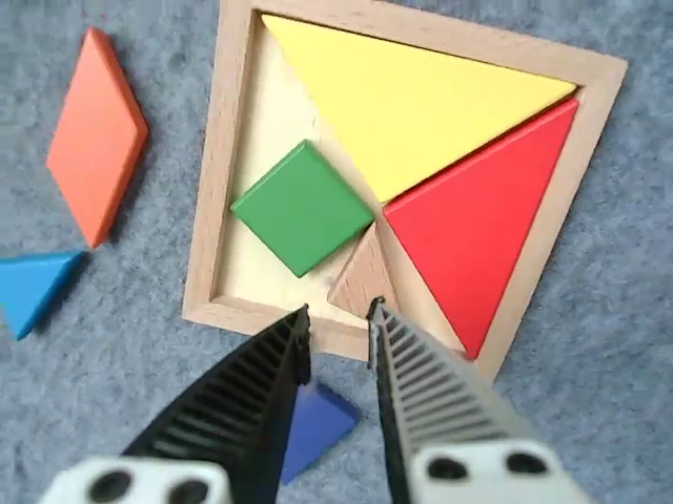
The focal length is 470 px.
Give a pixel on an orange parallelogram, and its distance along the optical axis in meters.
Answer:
[96,132], 0.156 meters

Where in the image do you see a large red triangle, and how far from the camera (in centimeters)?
(484,227), 16.0 centimeters

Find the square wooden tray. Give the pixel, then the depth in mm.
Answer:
[205,209], 166 mm

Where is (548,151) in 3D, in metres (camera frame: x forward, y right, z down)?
(0.150, 0.067, -0.032)

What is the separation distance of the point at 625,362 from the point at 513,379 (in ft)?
0.14

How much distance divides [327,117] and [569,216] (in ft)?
0.30

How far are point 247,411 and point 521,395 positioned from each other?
14.0 centimetres

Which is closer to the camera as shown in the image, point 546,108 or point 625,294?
point 546,108

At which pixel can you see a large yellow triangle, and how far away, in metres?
(410, 100), 0.147 metres

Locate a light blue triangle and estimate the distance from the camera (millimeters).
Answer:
(37,289), 179 millimeters

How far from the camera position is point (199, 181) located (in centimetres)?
16.9

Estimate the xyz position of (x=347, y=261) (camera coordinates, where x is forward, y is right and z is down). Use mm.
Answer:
(168, 4, 3)

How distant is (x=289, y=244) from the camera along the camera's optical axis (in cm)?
16.5

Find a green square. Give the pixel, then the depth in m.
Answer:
(303,207), 0.160 m

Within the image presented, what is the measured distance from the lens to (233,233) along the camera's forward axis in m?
0.17

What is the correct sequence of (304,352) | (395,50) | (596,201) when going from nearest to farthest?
(304,352) → (395,50) → (596,201)

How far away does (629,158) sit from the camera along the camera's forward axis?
0.16 metres

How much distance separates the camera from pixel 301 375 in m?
0.12

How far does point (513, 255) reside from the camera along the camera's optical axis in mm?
164

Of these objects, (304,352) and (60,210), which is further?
(60,210)

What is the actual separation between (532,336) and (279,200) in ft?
0.36

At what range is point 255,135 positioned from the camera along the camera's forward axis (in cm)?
16.1

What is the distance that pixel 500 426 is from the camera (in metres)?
0.08
